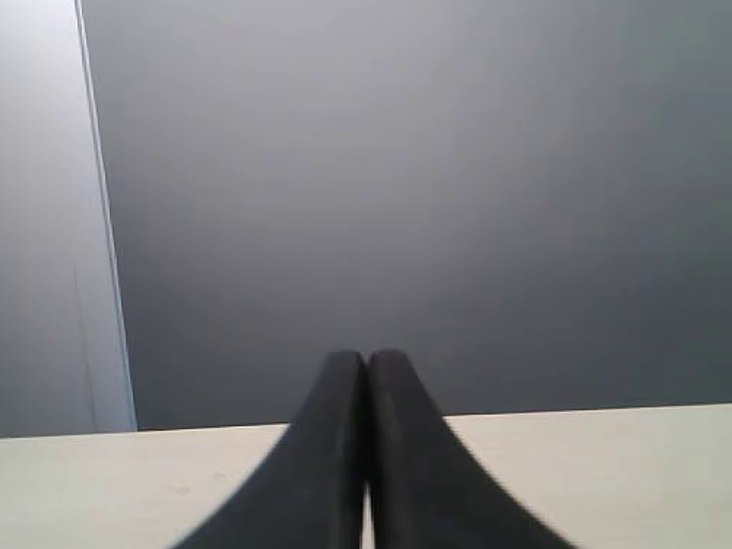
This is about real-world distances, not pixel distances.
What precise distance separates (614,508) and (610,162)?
380 millimetres

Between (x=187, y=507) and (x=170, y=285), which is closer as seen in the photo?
(x=187, y=507)

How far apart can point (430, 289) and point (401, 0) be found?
0.340 meters

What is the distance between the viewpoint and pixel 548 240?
0.844 meters

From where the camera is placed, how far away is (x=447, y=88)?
29.66 inches

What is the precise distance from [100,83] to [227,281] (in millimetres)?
267

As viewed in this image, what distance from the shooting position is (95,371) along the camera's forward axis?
3.024 feet

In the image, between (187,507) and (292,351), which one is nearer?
(187,507)

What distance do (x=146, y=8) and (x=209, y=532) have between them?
0.707 meters

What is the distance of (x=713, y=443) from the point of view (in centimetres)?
67.7

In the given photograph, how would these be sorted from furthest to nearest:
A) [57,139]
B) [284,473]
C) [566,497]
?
[57,139] → [566,497] → [284,473]

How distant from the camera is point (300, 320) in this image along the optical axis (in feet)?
2.925

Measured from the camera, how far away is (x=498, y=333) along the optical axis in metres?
0.899

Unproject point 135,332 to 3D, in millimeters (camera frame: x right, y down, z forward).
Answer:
(-284, 70, 892)

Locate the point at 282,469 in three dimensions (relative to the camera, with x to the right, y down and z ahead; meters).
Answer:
(-0.009, 0.022, 0.083)

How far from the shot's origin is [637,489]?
0.618 metres

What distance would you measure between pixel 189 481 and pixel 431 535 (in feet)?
2.061

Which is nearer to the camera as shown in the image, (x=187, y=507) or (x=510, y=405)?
(x=187, y=507)

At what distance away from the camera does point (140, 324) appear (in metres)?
0.888

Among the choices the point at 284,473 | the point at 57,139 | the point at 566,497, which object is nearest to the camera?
the point at 284,473

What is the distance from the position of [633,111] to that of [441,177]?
0.217 metres

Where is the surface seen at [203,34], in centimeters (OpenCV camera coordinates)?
(-16.4, -24.2, 70.9)

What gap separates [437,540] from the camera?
0.069 metres
